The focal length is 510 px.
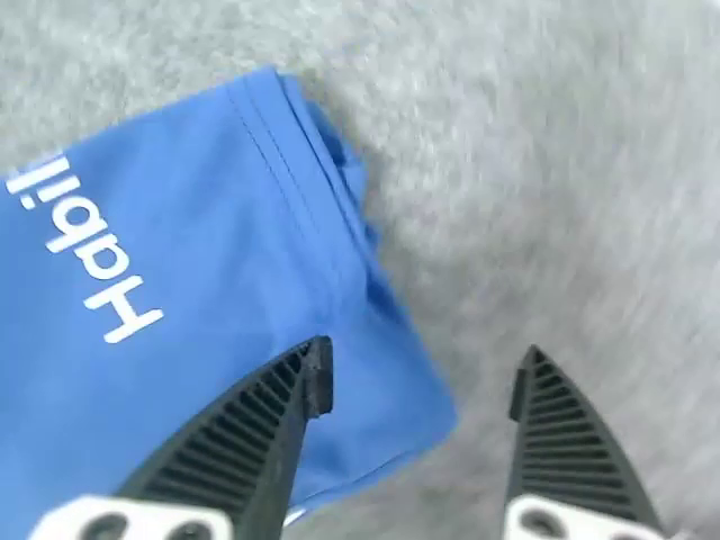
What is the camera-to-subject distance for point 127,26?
18.9 centimetres

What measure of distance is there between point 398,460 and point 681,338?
141mm

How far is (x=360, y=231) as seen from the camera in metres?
0.188

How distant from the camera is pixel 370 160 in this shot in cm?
20.6

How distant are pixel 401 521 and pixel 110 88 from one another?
0.205 m

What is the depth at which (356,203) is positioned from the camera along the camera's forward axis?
194 mm

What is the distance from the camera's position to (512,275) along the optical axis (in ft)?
0.716

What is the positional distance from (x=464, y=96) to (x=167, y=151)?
119 millimetres

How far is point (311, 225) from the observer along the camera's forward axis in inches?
7.28

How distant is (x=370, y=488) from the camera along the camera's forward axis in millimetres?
210

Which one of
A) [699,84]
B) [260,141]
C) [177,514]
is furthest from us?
[699,84]

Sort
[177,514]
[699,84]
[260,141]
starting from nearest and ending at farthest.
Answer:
[177,514] < [260,141] < [699,84]

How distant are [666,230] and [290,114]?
6.83 inches

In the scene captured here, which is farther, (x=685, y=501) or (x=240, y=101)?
(x=685, y=501)

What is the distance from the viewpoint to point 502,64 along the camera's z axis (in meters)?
0.214

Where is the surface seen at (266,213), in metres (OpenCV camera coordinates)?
(-0.033, -0.019, 0.187)

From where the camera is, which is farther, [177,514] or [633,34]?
[633,34]

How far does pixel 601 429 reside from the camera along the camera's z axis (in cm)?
9.6

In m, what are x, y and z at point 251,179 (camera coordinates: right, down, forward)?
(-0.038, -0.031, 0.186)

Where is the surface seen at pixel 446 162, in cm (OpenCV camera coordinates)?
(3.7, -4.3, 21.1)

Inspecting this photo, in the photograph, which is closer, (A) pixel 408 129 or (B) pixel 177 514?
(B) pixel 177 514

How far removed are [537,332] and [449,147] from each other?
88 millimetres

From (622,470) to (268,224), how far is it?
13.6cm
